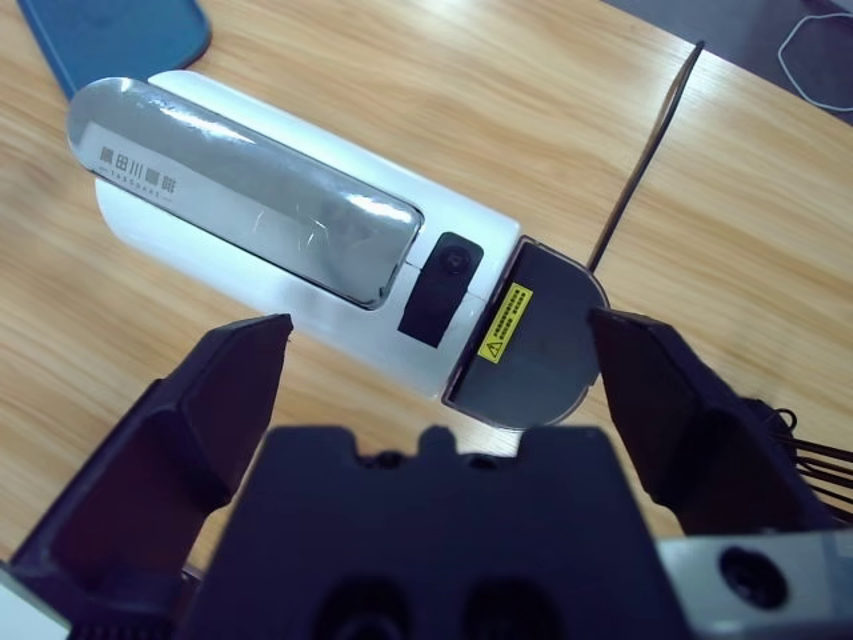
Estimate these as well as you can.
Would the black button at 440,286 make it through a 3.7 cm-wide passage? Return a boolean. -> true
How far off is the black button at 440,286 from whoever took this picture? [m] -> approx. 0.168 m
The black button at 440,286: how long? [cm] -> approx. 4.8 cm
